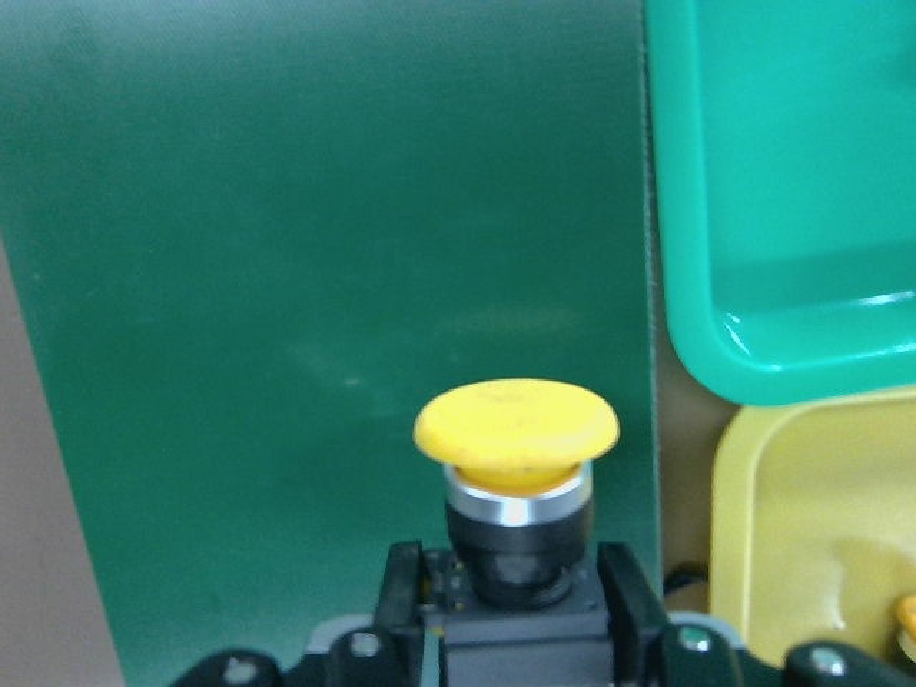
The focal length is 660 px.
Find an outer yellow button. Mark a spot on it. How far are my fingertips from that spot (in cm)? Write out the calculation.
Where the fingertips would meet: at (511, 587), depth ≈ 16.0 cm
Outer yellow button: at (517, 437), depth ≈ 13.7 cm
Ahead = object depth − fingertip depth = 13.7 − 16.0 = -2.3 cm
Right of the fingertips ≈ 0.0 cm
Down from the fingertips ≈ -4.0 cm
Straight-line distance = √(ahead² + right² + down²) = √((-2.3)² + 0.0² + (-4.0)²) = 4.6 cm
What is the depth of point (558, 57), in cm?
14.7
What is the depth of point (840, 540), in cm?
26.2
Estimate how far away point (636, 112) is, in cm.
15.1
